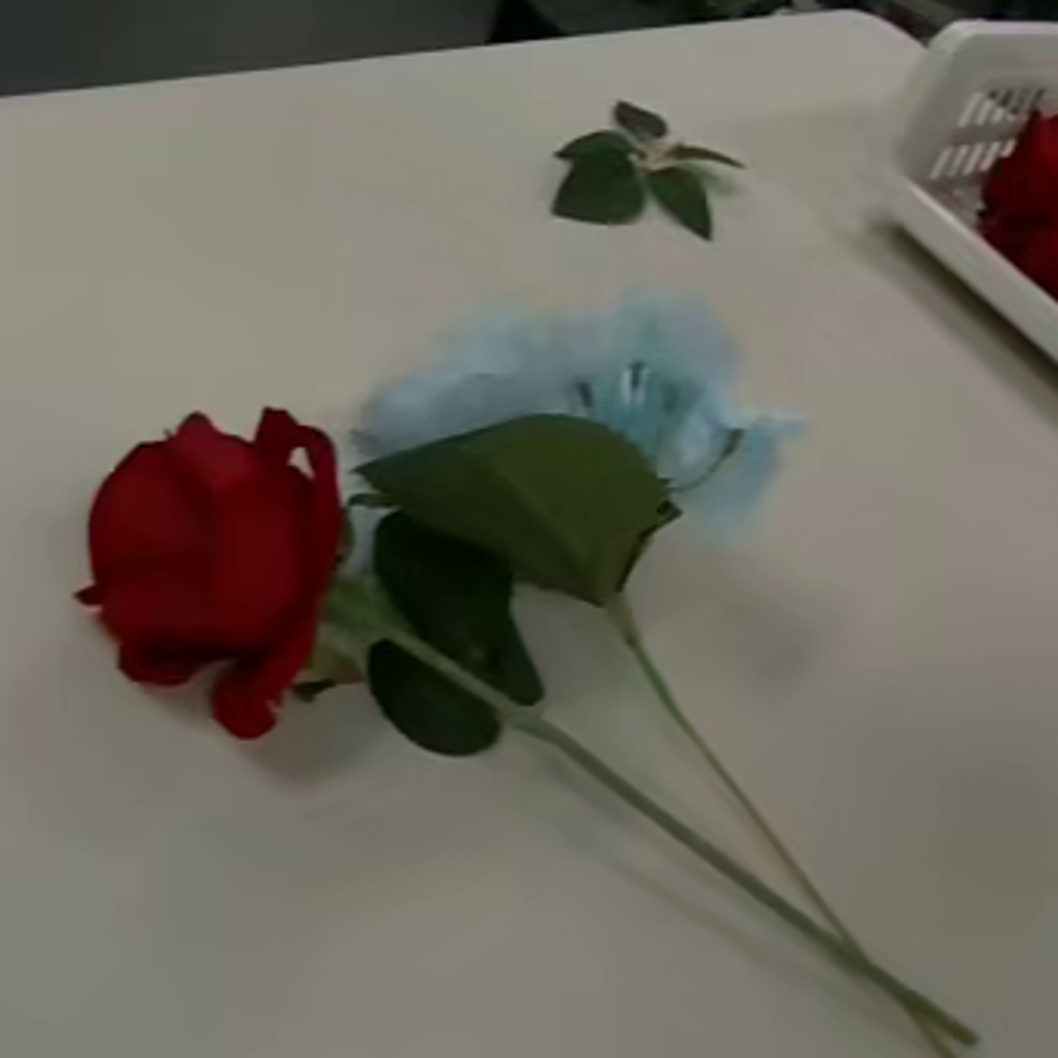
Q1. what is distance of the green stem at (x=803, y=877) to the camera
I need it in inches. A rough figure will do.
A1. Its depth is about 16 in.

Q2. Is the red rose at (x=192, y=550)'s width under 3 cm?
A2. no

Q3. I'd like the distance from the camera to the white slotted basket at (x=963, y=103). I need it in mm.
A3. The white slotted basket at (x=963, y=103) sits about 781 mm away.

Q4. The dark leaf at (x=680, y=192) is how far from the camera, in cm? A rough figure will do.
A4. Its depth is about 69 cm.

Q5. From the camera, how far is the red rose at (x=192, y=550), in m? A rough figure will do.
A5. Depth: 0.32 m.

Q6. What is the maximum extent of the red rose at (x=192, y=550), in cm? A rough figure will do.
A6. Roughly 9 cm at its longest.

